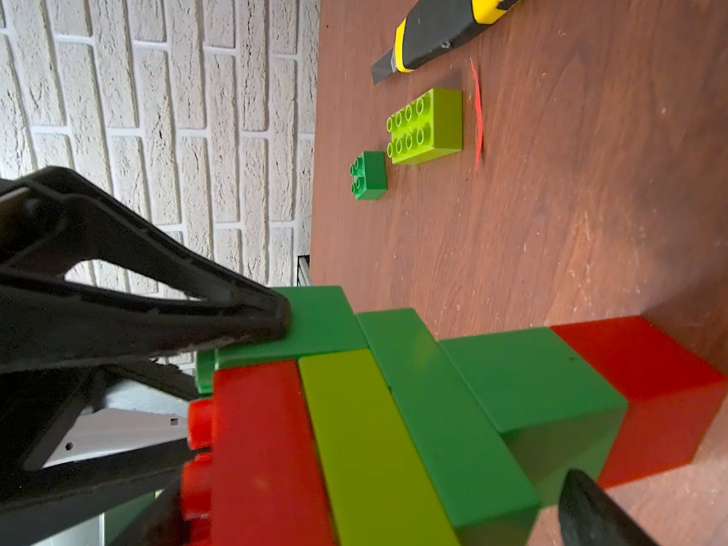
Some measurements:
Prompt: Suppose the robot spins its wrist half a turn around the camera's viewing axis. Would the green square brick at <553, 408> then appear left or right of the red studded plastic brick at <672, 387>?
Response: right

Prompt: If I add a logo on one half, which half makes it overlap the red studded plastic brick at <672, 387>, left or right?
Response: right

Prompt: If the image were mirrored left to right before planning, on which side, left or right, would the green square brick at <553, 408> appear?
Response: left

